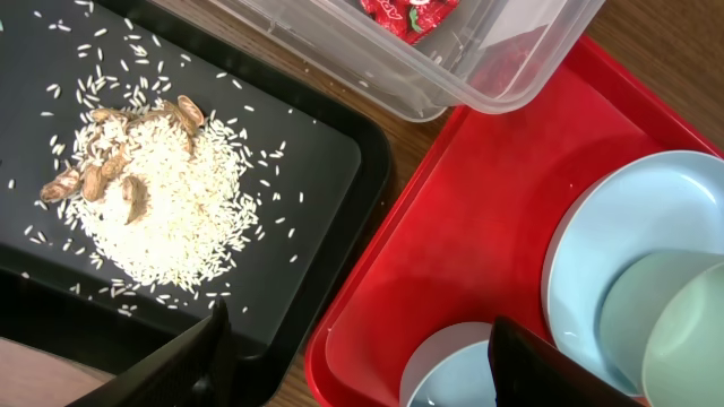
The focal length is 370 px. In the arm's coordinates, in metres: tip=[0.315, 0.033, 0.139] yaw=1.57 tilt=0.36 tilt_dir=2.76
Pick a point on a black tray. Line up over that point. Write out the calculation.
Black tray: pixel (74, 327)
Where the gripper would land: (329, 229)
Error right in the image ≈ -0.148 m
Error up in the image ≈ -0.053 m
Image right, in the arm's axes = (cos(yaw), sin(yaw)) = (cos(1.57), sin(1.57)) = (0.001, 1.000)
Image up, in the arm's axes = (-sin(yaw), cos(yaw)) = (-1.000, 0.001)
Move = error right × image right + error up × image up = -0.148 × (0.001, 1.000) + (-0.053) × (-1.000, 0.001) = (0.053, -0.148) m
New position = tip + move = (0.315, 0.033) + (0.053, -0.148) = (0.368, -0.115) m
Distance to move = √(0.053² + (-0.148)²) = 0.157 m
Lined up before the move (within 0.02 m)? 0.157 ≥ 0.02, so no
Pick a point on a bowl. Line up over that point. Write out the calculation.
Bowl: pixel (448, 374)
Where the gripper would land: (329, 229)
Error right in the image ≈ 0.088 m
Error up in the image ≈ -0.112 m
Image right, in the arm's axes = (cos(yaw), sin(yaw)) = (cos(1.57), sin(1.57)) = (0.001, 1.000)
Image up, in the arm's axes = (-sin(yaw), cos(yaw)) = (-1.000, 0.001)
Move = error right × image right + error up × image up = 0.088 × (0.001, 1.000) + (-0.112) × (-1.000, 0.001) = (0.112, 0.088) m
New position = tip + move = (0.315, 0.033) + (0.112, 0.088) = (0.427, 0.121) m
Distance to move = √(0.112² + 0.088²) = 0.142 m
Lined up before the move (within 0.02 m)? 0.142 ≥ 0.02, so no
